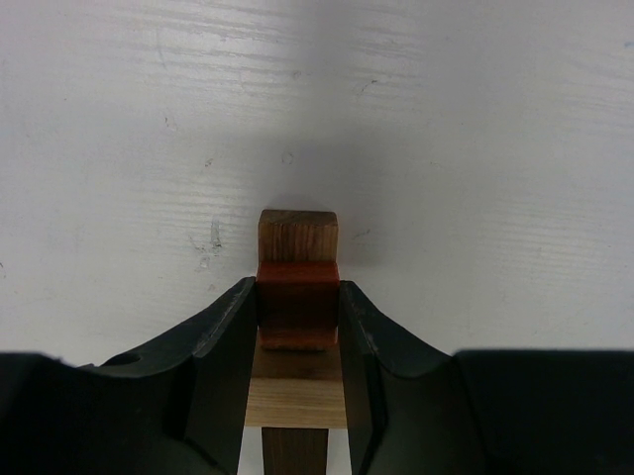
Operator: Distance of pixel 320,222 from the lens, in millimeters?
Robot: 146 millimeters
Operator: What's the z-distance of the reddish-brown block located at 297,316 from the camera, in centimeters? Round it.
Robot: 14 centimeters
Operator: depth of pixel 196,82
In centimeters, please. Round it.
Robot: 13 centimeters
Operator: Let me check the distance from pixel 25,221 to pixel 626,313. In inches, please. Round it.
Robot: 10 inches
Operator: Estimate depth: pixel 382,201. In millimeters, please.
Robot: 153 millimeters
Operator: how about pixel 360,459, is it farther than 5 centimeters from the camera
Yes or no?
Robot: Yes
